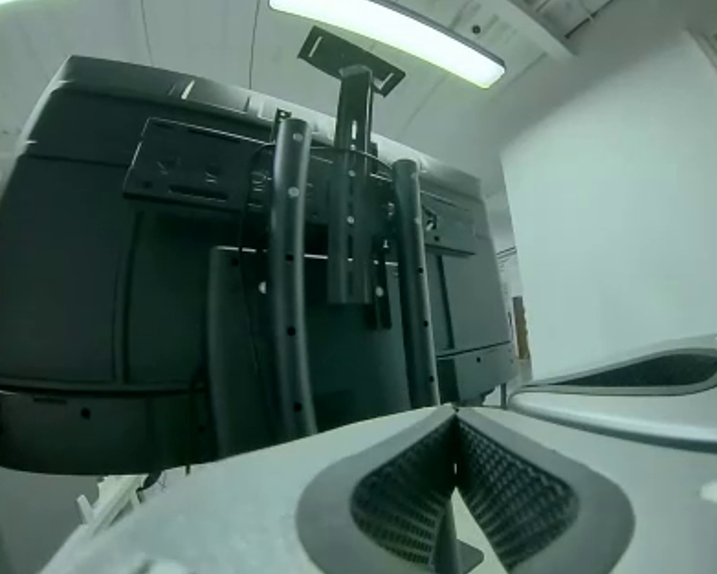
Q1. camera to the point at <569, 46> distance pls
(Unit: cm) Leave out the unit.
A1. 100.4

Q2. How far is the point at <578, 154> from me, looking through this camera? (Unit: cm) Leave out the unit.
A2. 107.3

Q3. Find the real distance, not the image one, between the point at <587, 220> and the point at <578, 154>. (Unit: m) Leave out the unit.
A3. 0.389

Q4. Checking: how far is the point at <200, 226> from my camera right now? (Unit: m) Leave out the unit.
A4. 0.423

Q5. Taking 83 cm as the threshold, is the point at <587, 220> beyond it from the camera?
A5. yes

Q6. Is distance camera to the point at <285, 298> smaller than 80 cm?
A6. yes

